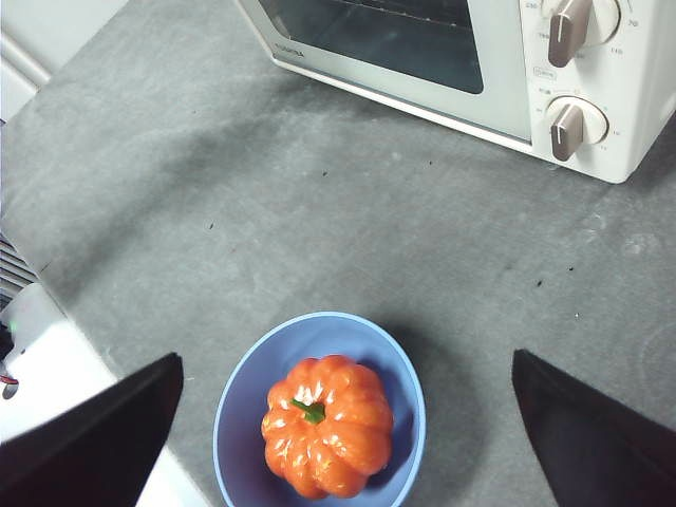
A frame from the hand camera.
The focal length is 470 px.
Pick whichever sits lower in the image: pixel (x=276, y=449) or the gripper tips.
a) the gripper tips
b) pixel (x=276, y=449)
b
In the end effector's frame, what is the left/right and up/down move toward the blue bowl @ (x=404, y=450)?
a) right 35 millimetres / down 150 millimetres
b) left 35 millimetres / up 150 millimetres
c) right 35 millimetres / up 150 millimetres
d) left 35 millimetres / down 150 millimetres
a
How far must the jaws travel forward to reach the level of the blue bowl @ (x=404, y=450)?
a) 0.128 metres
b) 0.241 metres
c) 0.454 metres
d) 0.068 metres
a
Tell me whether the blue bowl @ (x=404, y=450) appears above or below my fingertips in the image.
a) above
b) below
b
